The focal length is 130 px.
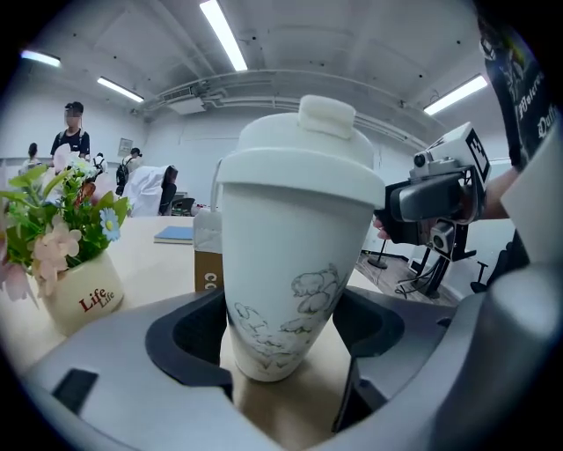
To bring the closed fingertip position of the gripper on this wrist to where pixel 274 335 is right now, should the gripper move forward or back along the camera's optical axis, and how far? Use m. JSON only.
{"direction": "back", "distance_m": 0.054}

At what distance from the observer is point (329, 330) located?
6.28 inches

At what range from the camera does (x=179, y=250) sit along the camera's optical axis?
0.980 ft

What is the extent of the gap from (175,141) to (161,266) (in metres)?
4.513

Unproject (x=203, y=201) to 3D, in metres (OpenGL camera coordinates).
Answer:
(-1.945, 0.579, -3.012)

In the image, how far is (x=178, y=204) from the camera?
242.9cm

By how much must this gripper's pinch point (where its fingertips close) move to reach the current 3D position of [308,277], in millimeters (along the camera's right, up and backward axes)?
(2, 33, 62)

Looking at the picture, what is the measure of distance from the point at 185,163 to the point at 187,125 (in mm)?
1139

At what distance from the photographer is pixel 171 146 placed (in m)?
2.843

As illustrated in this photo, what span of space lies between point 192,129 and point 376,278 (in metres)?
5.511

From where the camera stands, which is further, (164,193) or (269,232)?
(164,193)

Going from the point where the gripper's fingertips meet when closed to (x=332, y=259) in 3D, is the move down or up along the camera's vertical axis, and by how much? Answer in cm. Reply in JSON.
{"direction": "up", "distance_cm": 4.0}

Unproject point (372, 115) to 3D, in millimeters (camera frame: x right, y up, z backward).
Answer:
(2111, 2538, -2228)

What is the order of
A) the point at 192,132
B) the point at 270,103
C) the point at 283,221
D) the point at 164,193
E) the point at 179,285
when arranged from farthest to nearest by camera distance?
the point at 192,132
the point at 270,103
the point at 164,193
the point at 179,285
the point at 283,221

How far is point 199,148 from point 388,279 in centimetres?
516.8

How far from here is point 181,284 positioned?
195mm

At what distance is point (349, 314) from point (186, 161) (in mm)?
4194

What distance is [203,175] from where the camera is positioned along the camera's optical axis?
292.0 cm

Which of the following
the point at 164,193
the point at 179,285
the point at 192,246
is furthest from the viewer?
the point at 164,193

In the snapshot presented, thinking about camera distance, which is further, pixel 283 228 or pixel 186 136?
pixel 186 136

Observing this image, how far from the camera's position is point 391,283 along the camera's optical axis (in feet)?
6.343

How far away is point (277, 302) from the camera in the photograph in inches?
1.98

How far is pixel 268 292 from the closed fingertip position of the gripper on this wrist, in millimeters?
67

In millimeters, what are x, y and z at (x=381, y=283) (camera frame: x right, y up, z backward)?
(1752, -1036, -1921)

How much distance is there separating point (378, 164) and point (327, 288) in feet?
12.373

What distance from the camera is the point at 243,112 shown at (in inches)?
103.04

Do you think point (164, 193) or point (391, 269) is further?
point (391, 269)
